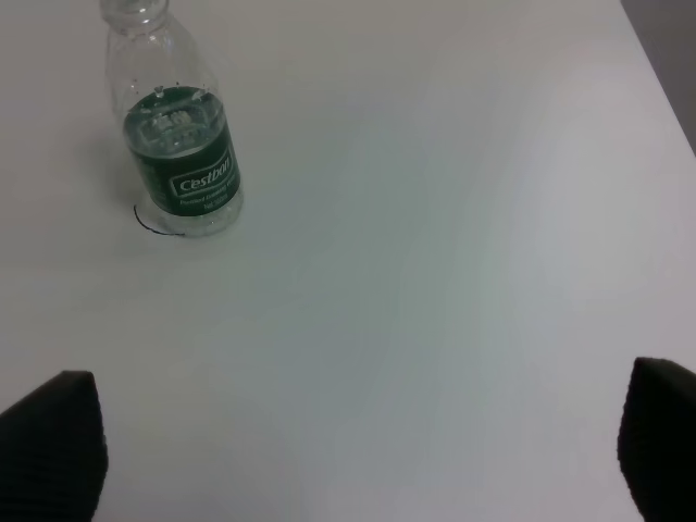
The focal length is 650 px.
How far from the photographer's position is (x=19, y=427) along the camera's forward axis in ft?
0.310

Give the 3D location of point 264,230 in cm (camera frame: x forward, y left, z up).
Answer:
(44.4, 5.5, 2.4)

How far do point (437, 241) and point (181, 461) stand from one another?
8.25 inches

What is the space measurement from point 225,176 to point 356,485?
0.200m

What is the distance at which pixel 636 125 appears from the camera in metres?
0.503

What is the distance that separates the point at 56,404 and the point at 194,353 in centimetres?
29.1

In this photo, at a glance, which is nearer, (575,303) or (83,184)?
(575,303)

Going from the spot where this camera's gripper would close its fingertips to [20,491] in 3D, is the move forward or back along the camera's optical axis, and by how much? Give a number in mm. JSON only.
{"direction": "back", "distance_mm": 29}

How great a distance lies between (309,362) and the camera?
383 millimetres

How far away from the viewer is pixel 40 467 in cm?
9.6

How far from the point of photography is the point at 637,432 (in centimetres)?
11.7

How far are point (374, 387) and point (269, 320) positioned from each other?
0.256 feet

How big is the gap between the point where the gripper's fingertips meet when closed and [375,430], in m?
0.245

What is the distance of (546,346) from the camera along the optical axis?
1.274ft

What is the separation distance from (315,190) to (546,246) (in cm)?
16.2

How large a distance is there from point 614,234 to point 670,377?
1.164ft

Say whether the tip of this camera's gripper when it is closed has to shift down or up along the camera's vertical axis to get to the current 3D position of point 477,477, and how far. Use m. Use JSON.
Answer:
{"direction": "down", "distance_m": 0.080}

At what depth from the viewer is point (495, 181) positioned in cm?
46.9

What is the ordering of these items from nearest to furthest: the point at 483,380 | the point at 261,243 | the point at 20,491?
the point at 20,491 < the point at 483,380 < the point at 261,243

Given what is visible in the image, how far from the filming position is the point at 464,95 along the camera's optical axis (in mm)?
526

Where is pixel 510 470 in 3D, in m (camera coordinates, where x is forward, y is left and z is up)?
(0.344, -0.086, -0.107)

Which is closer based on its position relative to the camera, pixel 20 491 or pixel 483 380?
pixel 20 491

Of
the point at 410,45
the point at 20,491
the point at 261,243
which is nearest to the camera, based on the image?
the point at 20,491

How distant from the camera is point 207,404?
368 millimetres

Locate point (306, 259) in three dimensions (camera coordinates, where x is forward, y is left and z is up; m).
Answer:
(0.428, 0.026, 0.004)

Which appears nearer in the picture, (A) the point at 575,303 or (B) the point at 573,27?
(A) the point at 575,303

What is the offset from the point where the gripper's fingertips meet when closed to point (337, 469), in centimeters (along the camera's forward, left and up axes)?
(22.5, 0.9, -7.6)
